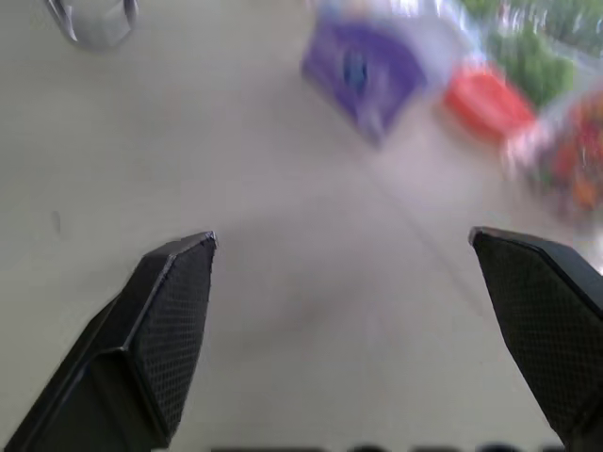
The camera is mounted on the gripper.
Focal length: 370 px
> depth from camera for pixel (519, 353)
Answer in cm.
Approx. 8.1 cm
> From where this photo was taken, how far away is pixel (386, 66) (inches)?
Approx. 12.6 in
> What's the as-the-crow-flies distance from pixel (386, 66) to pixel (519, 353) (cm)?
Approx. 29.2 cm
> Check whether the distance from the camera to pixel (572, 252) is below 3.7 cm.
No
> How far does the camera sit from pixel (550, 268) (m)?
Approx. 0.070 m
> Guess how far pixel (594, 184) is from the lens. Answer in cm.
Approx. 35.6 cm
